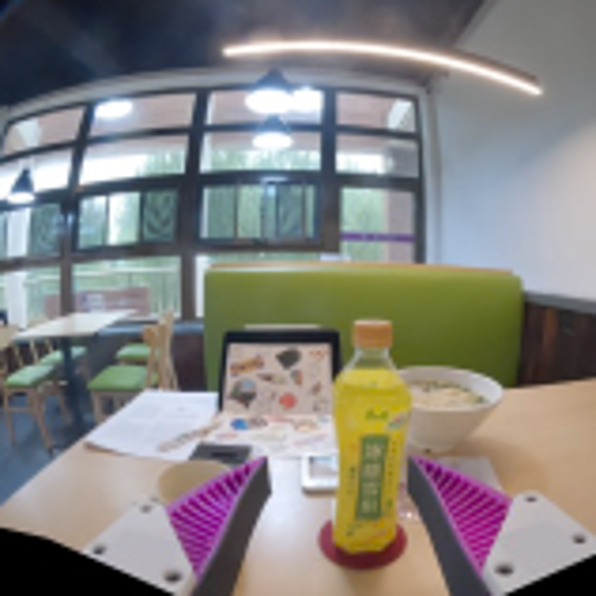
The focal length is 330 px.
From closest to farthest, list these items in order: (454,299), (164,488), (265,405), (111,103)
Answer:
(164,488), (265,405), (454,299), (111,103)

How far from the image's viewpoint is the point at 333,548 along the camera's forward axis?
24.9cm

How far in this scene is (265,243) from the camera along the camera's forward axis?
3.119 meters

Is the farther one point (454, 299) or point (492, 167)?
point (492, 167)

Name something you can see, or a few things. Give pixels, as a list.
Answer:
- long strip light [382,47]
- white bowl [450,401]

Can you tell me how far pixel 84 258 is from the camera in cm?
282.5

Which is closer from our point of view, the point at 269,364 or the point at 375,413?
the point at 375,413

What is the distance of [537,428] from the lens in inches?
17.93

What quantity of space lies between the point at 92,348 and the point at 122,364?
338 mm

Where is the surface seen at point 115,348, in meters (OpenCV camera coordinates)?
(-1.514, 0.367, 2.373)

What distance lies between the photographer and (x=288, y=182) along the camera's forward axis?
10.192 feet

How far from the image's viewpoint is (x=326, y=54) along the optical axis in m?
2.489

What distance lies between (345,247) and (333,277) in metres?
2.051

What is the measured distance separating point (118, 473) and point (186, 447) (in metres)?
0.132

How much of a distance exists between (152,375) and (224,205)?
1819 millimetres

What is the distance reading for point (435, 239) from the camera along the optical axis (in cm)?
305.3

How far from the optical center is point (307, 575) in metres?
0.220

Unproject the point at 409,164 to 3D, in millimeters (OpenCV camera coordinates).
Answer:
(1143, -1477, 3209)
